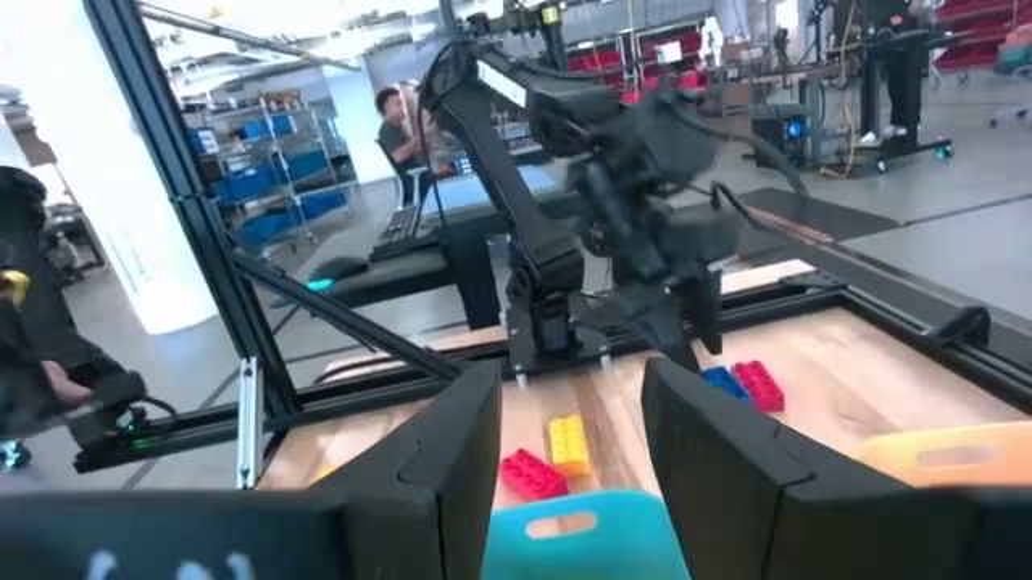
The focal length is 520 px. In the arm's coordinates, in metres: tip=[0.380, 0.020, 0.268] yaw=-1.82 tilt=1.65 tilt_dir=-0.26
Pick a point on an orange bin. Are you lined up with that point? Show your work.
Orange bin: pixel (965, 456)
Where the gripper would land if it went straight down: below the picture
Error right in the picture ≈ 0.233 m
Error up in the picture ≈ 0.188 m
Picture right, in the arm's axes = (cos(yaw), sin(yaw)) = (cos(-1.82), sin(-1.82)) = (-0.247, -0.969)
Picture up, in the arm's axes = (-sin(yaw), cos(yaw)) = (0.969, -0.247)
Move = error right × picture right + error up × picture up = 0.233 × (-0.247, -0.969) + 0.188 × (0.969, -0.247) = (0.125, -0.272) m
New position = tip + move = (0.380, 0.020) + (0.125, -0.272) = (0.505, -0.252) m
Length of the move = √(0.125² + (-0.272)²) = 0.299 m
Lined up (within 0.02 m)? 0.299 ≥ 0.02, so no
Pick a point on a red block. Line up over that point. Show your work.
Red block: pixel (532, 477)
Where the gripper would land if it went straight down: below the picture
Error right in the picture ≈ -0.054 m
Error up in the picture ≈ 0.294 m
Picture right, in the arm's axes = (cos(yaw), sin(yaw)) = (cos(-1.82), sin(-1.82)) = (-0.247, -0.969)
Picture up, in the arm's axes = (-sin(yaw), cos(yaw)) = (0.969, -0.247)
Move = error right × picture right + error up × picture up = -0.054 × (-0.247, -0.969) + 0.294 × (0.969, -0.247) = (0.298, -0.020) m
New position = tip + move = (0.380, 0.020) + (0.298, -0.020) = (0.678, 0.000) m
Length of the move = √(0.298² + (-0.020)²) = 0.299 m
Lined up to begin with (within 0.02 m)? 0.299 ≥ 0.02, so no
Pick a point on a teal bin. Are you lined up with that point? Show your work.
Teal bin: pixel (624, 548)
Where the gripper would land if it went straight down: below the picture
Error right in the picture ≈ 0.009 m
Error up in the picture ≈ 0.185 m
Picture right, in the arm's axes = (cos(yaw), sin(yaw)) = (cos(-1.82), sin(-1.82)) = (-0.247, -0.969)
Picture up, in the arm's axes = (-sin(yaw), cos(yaw)) = (0.969, -0.247)
Move = error right × picture right + error up × picture up = 0.009 × (-0.247, -0.969) + 0.185 × (0.969, -0.247) = (0.177, -0.054) m
New position = tip + move = (0.380, 0.020) + (0.177, -0.054) = (0.557, -0.034) m
Length of the move = √(0.177² + (-0.054)²) = 0.185 m
Lined up (within 0.02 m)? 0.185 ≥ 0.02, so no
